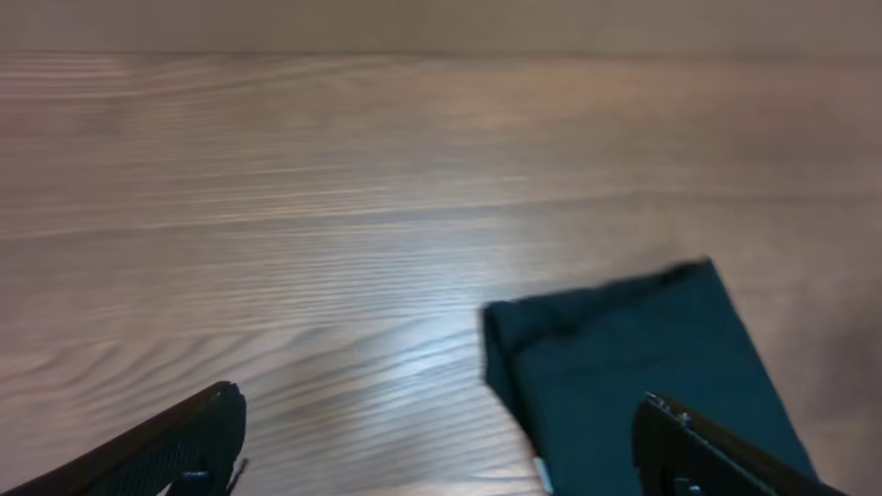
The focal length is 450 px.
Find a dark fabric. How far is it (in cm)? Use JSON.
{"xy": [589, 346], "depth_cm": 34.5}
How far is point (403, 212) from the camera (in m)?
0.384
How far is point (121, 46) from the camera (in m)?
0.381
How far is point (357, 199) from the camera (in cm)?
38.2
